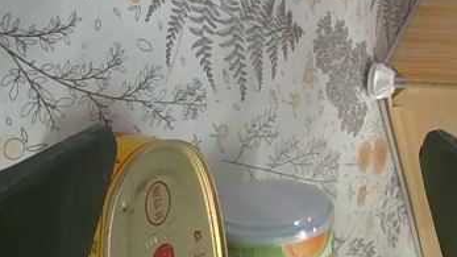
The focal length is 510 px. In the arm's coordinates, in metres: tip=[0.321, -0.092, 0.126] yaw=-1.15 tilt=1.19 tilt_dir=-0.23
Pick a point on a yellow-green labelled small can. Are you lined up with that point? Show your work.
Yellow-green labelled small can: pixel (278, 220)
Spot straight below the gripper: (30, 111)
Offset right in the picture ≈ 0.101 m
Offset up in the picture ≈ -0.063 m
Picture right, in the arm's axes = (cos(yaw), sin(yaw)) = (cos(-1.15), sin(-1.15)) = (0.408, -0.913)
Picture up, in the arm's axes = (-sin(yaw), cos(yaw)) = (0.913, 0.408)
Move = offset right × picture right + offset up × picture up = 0.101 × (0.408, -0.913) + (-0.063) × (0.913, 0.408) = (-0.016, -0.118) m
Goal = tip + move = (0.321, -0.092) + (-0.016, -0.118) = (0.305, -0.210) m
Distance to move = √((-0.016)² + (-0.118)²) = 0.119 m
Lined up (within 0.02 m)? 0.119 ≥ 0.02, so no
